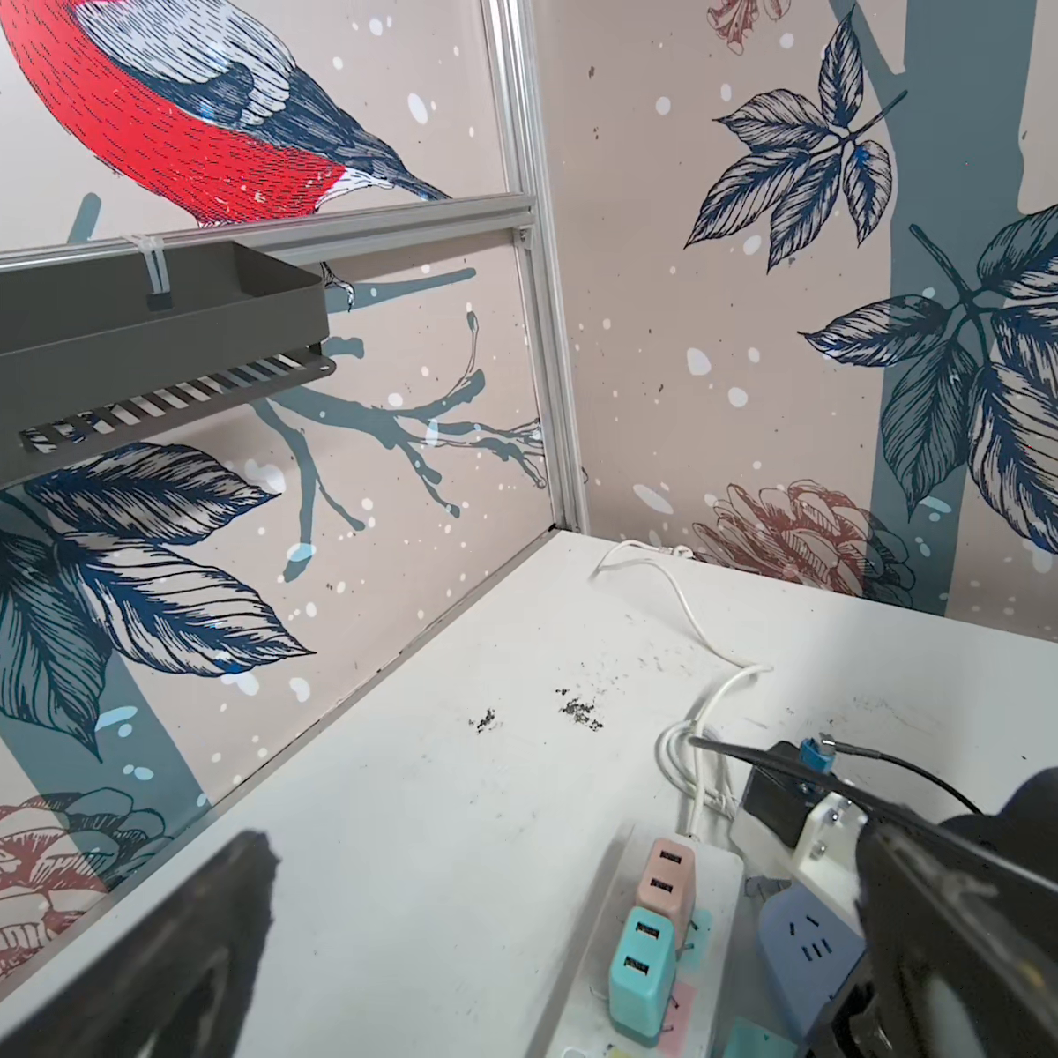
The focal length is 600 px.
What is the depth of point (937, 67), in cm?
47.3
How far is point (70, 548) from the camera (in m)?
0.451
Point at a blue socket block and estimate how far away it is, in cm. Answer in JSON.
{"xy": [645, 960], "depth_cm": 30.9}
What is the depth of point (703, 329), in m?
0.689
